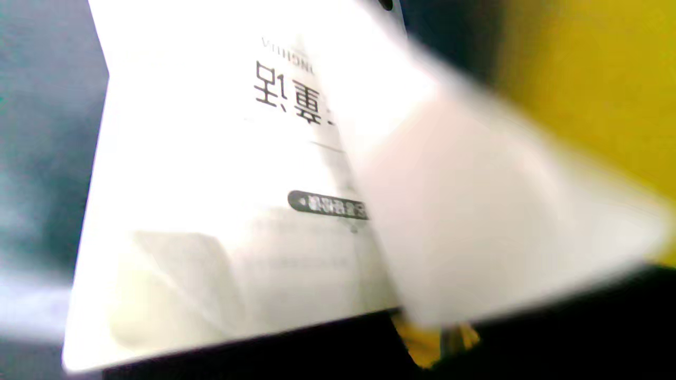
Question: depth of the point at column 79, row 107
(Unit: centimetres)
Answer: Approximately 10.5 centimetres

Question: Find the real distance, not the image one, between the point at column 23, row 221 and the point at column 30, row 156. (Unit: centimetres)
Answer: Approximately 2.3 centimetres

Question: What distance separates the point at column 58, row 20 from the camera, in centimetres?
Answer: Approximately 10.0 centimetres

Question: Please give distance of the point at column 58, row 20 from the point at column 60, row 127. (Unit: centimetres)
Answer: Approximately 3.8 centimetres

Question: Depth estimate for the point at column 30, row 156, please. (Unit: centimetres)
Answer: Approximately 9.8 centimetres

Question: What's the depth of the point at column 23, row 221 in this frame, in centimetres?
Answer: Approximately 9.8 centimetres

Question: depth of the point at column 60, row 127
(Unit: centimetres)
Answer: Approximately 10.2 centimetres

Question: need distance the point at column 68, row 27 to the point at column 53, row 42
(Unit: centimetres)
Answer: Approximately 0.8 centimetres

